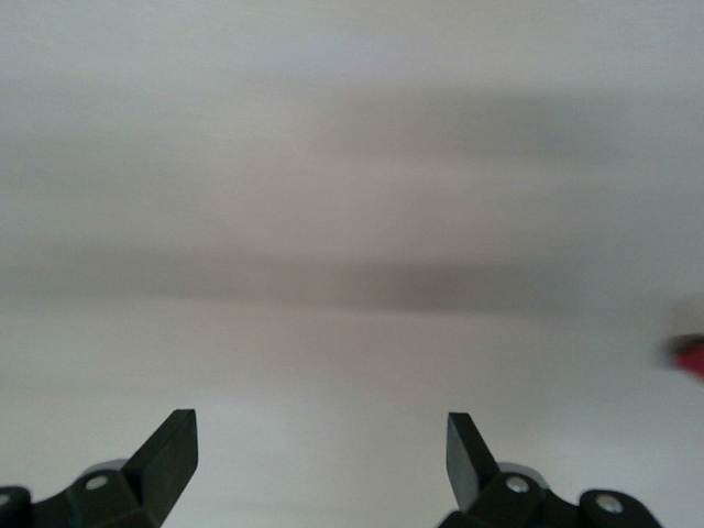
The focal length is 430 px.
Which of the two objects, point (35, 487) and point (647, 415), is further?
point (35, 487)

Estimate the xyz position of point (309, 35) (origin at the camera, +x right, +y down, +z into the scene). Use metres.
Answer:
(-0.023, -0.119, 0.219)

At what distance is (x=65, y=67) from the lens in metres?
0.23

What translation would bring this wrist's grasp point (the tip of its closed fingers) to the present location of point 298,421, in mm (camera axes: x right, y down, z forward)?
(-35, 67, 180)

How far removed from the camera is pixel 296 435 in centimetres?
35.1

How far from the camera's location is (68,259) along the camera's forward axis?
28.8 centimetres

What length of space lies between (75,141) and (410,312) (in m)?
0.23

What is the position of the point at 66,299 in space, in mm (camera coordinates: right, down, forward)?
(-207, 24, 303)

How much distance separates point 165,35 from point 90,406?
11.59 inches

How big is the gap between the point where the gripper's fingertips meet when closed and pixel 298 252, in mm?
133

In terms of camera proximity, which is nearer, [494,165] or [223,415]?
[494,165]

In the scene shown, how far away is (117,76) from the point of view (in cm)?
23.3

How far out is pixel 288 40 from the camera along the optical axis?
0.724 feet

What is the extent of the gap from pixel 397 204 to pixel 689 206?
0.572ft

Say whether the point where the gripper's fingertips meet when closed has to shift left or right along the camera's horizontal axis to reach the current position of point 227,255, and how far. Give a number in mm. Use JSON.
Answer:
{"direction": "left", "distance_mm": 73}

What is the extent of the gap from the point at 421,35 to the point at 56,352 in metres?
0.34

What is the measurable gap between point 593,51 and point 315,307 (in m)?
0.22

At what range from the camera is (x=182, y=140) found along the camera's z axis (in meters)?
0.25

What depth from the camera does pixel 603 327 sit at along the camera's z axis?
0.961 feet

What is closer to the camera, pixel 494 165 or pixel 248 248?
pixel 494 165

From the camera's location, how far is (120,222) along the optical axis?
0.27 metres

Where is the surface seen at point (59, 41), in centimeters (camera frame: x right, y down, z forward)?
(-15.8, -12.0, 22.6)

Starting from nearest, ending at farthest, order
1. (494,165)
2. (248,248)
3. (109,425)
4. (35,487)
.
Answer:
(494,165)
(248,248)
(109,425)
(35,487)

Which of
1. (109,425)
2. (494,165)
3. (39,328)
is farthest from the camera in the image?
(109,425)

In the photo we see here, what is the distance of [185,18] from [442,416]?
313 millimetres

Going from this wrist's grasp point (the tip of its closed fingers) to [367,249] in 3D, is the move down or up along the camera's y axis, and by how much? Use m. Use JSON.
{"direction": "up", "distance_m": 0.070}

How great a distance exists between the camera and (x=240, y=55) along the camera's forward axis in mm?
225
